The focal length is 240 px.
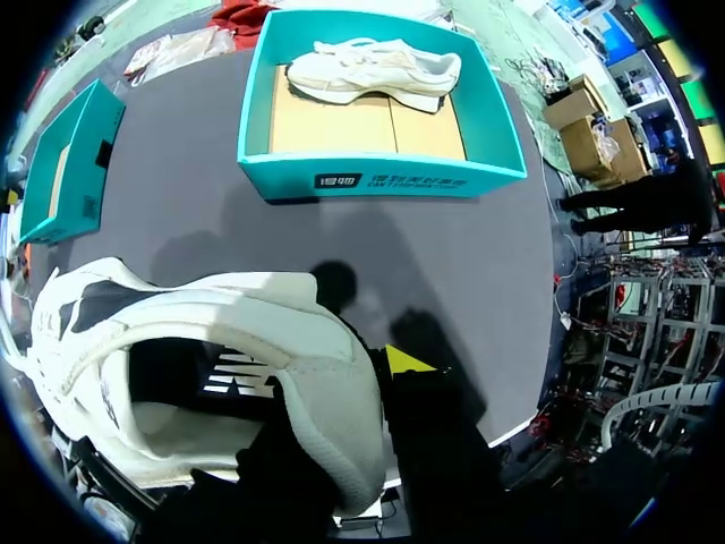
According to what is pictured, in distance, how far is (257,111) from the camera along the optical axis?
0.764 ft

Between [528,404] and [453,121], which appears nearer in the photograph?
[453,121]

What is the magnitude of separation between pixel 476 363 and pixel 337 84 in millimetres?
561

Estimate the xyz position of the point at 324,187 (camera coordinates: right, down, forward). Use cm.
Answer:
(-5.4, -9.8, 30.6)

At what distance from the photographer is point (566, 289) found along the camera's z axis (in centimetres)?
154.8

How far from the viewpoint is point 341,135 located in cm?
35.1

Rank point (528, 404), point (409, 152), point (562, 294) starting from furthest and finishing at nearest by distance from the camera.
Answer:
point (562, 294)
point (528, 404)
point (409, 152)

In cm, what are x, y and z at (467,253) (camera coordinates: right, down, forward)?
(18.5, -1.5, 40.7)

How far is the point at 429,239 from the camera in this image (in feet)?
1.281

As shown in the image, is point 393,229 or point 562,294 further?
point 562,294

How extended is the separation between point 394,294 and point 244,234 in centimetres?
25.2

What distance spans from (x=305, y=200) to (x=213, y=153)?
0.187m

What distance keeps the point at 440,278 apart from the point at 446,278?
1.4 cm

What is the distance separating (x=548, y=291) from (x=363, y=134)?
55.4 centimetres

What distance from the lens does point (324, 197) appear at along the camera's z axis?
35.3cm

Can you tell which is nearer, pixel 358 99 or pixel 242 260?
pixel 242 260

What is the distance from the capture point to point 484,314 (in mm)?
417

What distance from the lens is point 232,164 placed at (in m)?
0.321

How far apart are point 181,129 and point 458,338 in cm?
64.7

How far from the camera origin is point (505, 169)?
0.260m

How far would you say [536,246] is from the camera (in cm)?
45.4

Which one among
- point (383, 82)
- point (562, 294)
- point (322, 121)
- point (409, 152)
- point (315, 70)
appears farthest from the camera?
point (562, 294)

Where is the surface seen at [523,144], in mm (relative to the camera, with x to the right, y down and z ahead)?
(399, -294, 454)
